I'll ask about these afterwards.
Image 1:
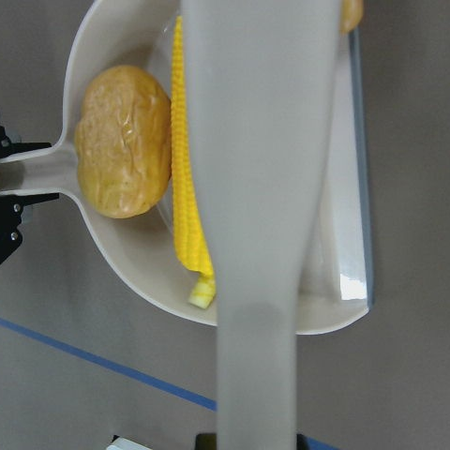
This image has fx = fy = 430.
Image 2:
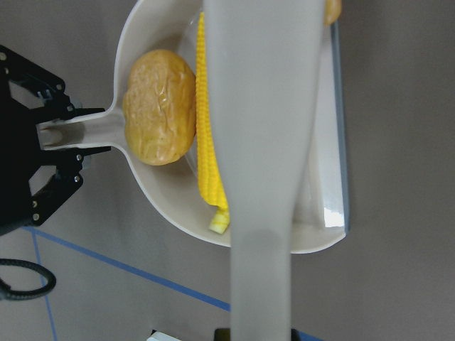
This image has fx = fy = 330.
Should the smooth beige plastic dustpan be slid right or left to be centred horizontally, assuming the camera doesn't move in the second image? right
